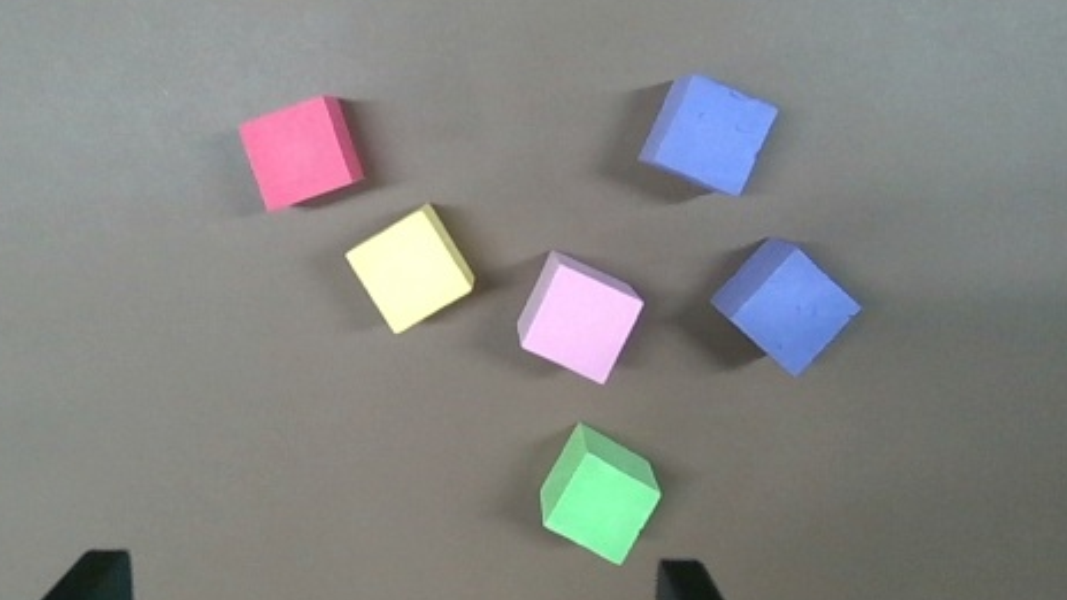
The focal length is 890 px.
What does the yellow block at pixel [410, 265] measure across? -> roughly 6.3 cm
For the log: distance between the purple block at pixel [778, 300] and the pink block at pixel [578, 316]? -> roughly 12.9 cm
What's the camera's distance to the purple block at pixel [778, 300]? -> roughly 57.2 cm
